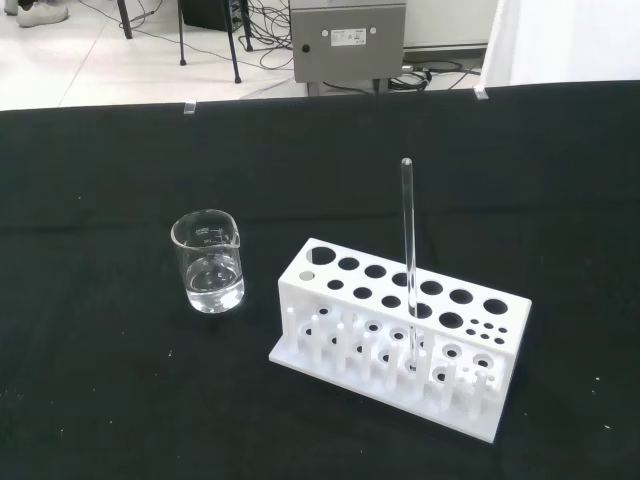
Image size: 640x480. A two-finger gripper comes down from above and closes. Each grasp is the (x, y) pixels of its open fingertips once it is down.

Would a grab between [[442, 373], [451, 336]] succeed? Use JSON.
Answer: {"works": false, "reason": "finger_hits_object"}

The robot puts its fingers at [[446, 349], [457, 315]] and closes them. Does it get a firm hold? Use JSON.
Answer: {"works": false, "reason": "too_narrow"}

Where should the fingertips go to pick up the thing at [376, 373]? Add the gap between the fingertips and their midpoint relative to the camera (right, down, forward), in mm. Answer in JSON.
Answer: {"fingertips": [[379, 194], [420, 182]], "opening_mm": 37, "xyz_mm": [61, -42, 481]}

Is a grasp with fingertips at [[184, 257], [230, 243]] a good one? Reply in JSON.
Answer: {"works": false, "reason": "too_narrow"}

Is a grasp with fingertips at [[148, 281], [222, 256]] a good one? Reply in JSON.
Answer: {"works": false, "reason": "slips"}

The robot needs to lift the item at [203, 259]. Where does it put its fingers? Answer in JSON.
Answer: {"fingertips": [[166, 257], [248, 242]]}

